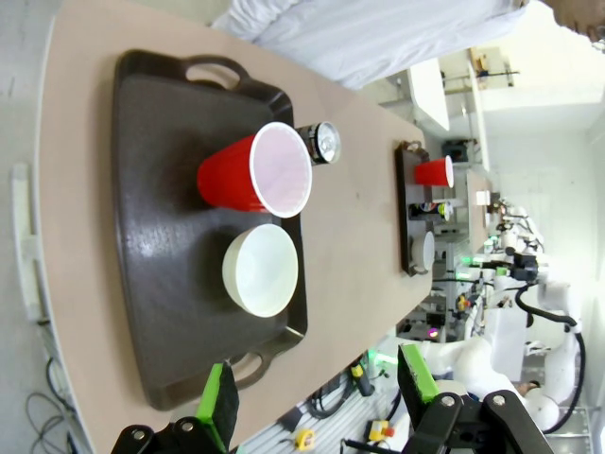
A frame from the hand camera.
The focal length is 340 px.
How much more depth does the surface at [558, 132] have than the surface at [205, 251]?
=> 361.7 centimeters
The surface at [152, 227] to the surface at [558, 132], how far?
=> 582.4 centimeters
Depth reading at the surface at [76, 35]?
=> 26.6 centimeters
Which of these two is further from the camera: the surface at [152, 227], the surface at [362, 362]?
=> The surface at [362, 362]
